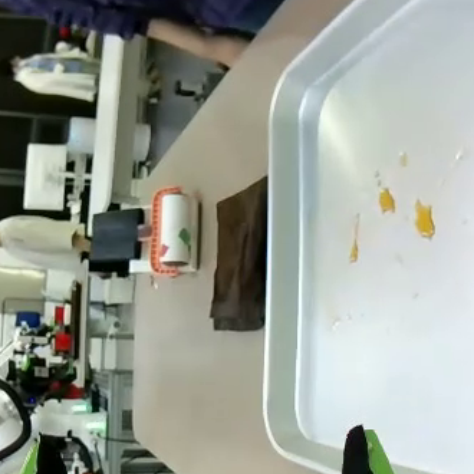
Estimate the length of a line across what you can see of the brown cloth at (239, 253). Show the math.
Actual size ≈ 16.4 cm
Edges: (237, 331), (241, 191)
Apparent size = √((241 − 237)² + (331 − 191)²) = 140 px
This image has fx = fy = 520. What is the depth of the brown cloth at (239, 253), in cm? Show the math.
Distance from the camera = focal length × actual size / apparent size = 520 × 16.4 / 140 = 60.9 cm
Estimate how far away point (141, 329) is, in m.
1.173
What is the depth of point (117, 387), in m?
2.492
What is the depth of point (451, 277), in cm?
28.9
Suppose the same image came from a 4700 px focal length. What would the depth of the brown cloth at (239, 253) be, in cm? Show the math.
Distance from the camera = focal length × actual size / apparent size = 4700 × 16.4 / 140 = 550.6 cm
